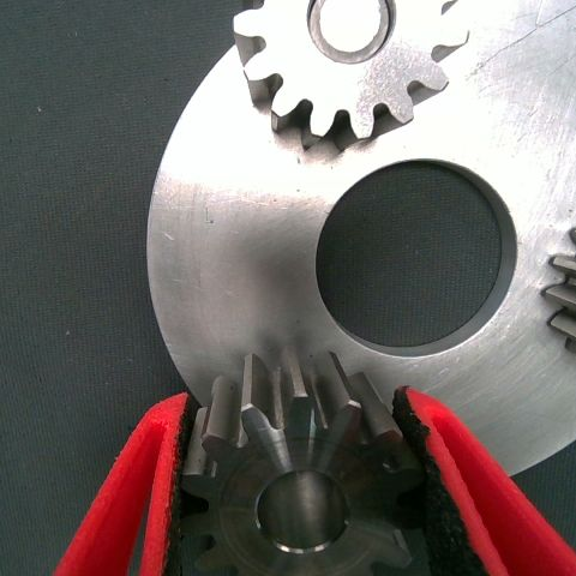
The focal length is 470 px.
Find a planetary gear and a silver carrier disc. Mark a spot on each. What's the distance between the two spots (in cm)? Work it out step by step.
Planetary gear: pixel (299, 479), depth: about 7.9 cm
Silver carrier disc: pixel (223, 289), depth: about 12.0 cm
Offset in the image plane: about 3.6 cm
Depth offset = 12.0 - 7.9 = 4.1 cm
Total distance = sqrt(offset in the image plane^2 + depth offset^2) = sqrt(3.6^2 + 4.1^2) = 5.5 cm
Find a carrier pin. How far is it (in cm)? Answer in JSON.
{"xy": [351, 23], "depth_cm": 8.2}
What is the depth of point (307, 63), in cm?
8.2
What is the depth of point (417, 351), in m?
0.13
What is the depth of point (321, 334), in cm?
12.2
